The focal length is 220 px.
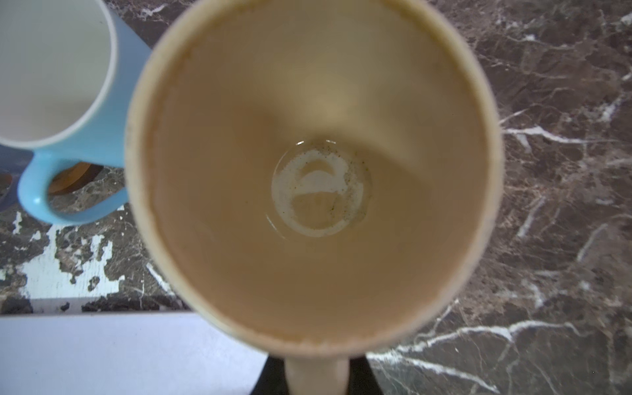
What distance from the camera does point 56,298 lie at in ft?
0.689

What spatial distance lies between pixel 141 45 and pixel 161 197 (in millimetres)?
128

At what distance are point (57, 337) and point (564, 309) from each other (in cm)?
45.7

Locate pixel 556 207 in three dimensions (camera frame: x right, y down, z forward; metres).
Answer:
(0.219, 0.009, 0.200)

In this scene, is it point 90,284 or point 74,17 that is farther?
point 90,284

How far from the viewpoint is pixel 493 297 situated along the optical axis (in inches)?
7.74

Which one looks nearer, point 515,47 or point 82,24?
point 82,24

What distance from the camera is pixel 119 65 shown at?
4.22 inches

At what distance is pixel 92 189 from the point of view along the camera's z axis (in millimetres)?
217

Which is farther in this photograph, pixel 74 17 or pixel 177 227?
pixel 74 17

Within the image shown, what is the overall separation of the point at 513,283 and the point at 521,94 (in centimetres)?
16.5

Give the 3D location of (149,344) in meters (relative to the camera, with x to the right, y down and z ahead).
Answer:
(-0.149, 0.125, 0.201)

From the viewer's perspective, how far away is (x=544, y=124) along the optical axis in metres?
0.206

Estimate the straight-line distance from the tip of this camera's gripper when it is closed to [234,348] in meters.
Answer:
0.146

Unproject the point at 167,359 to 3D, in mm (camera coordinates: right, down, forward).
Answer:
(-132, 136, 199)

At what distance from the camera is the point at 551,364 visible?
19.1 cm

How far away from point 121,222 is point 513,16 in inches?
16.60

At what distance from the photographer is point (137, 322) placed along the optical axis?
20.2cm

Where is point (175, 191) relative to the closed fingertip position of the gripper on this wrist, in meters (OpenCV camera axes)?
(-0.036, -0.052, -0.035)

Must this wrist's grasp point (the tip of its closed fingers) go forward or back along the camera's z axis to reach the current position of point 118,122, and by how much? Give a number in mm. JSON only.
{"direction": "forward", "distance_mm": 21}

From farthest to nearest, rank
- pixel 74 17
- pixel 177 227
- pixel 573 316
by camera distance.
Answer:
pixel 573 316 → pixel 74 17 → pixel 177 227

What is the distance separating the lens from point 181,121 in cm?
6.0

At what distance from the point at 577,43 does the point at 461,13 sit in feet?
0.362

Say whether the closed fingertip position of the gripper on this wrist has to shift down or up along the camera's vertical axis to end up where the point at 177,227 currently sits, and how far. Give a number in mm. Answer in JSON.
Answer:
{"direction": "up", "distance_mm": 43}

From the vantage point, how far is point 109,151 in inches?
4.98

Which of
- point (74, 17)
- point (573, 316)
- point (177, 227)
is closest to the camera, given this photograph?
point (177, 227)

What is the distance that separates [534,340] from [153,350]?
1.108 ft
